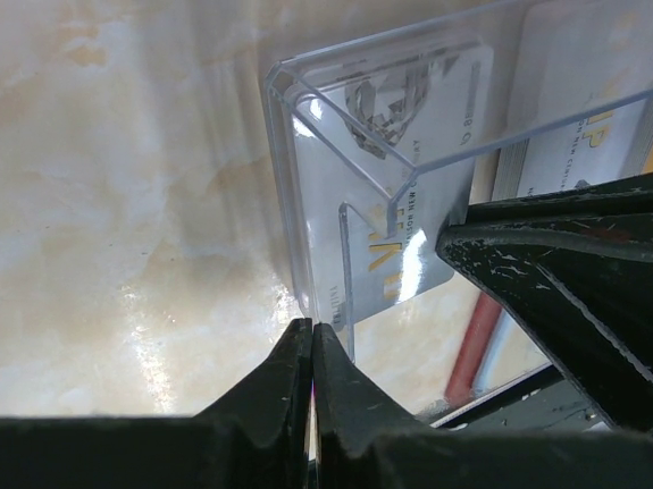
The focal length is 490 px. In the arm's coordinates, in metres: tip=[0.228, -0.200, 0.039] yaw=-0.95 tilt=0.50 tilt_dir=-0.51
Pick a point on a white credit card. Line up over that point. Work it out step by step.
White credit card: at (417, 102)
Going straight down, the gripper lands at: (273, 282)
Error right in the picture ≈ 0.032 m
Error up in the picture ≈ 0.064 m
Picture right, in the arm's axes = (cos(yaw), sin(yaw)) = (cos(-0.95), sin(-0.95)) = (0.582, -0.813)
Picture up, in the arm's axes = (-sin(yaw), cos(yaw)) = (0.813, 0.582)
Move = error right × picture right + error up × picture up = 0.032 × (0.582, -0.813) + 0.064 × (0.813, 0.582) = (0.071, 0.011) m
New position = tip + move = (0.228, -0.200) + (0.071, 0.011) = (0.299, -0.189) m
Distance to move = √(0.071² + 0.011²) = 0.072 m
Lined up to begin with (within 0.02 m)? 0.072 ≥ 0.02, so no
